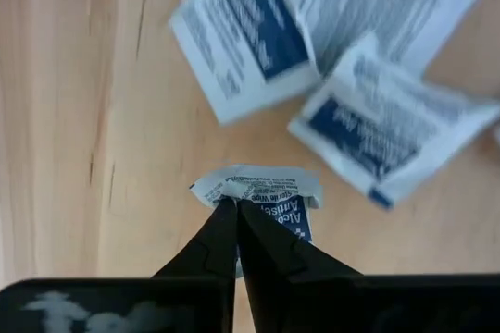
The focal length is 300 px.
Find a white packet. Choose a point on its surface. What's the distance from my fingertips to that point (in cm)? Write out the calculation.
Where the fingertips would meet: pixel (242, 218), depth ≈ 10.9 cm
White packet: pixel (385, 124), depth ≈ 10.3 cm
Forward = object depth - fingertip depth = 10.3 - 10.9 = -0.6 cm
Right of the fingertips ≈ 4.9 cm
Down from the fingertips ≈ -3.3 cm
Total distance = √(forward² + right² + down²) = √((-0.6)² + 4.9² + (-3.3)²) = 5.9 cm
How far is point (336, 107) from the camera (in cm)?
10.6
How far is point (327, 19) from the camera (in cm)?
9.8
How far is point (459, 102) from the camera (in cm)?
9.6
